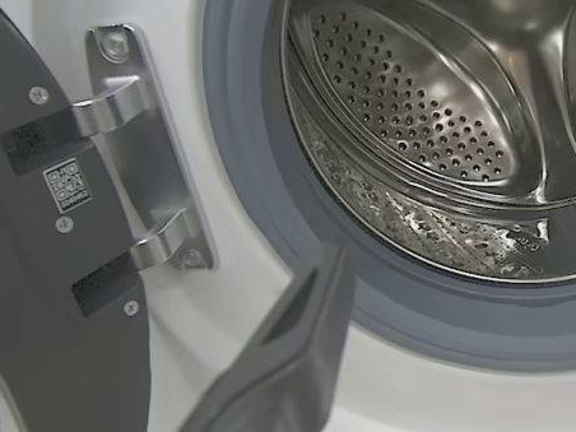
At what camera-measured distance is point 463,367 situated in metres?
0.398

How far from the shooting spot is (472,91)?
695 mm

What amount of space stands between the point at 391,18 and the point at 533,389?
0.448 meters

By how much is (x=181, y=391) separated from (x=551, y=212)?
1.517 feet

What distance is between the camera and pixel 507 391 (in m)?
0.397

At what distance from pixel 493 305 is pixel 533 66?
35.5 cm

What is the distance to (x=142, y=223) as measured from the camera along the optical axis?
1.302 ft

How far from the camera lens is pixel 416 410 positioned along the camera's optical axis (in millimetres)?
425

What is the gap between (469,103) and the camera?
0.704 m

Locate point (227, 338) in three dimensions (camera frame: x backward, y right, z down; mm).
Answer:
(-434, -36, 79)

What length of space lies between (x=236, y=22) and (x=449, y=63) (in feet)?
1.364

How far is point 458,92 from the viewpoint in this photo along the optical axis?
70.4 centimetres

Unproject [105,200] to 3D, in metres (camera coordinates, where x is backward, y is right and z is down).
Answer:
(-0.341, -0.083, -0.007)

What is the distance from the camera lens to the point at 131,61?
354mm

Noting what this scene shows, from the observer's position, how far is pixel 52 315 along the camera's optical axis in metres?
0.327

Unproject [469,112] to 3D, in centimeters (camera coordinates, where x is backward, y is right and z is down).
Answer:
(-70.8, 20.3, -12.0)

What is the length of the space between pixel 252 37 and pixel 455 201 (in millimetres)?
476

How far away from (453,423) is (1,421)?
0.924ft
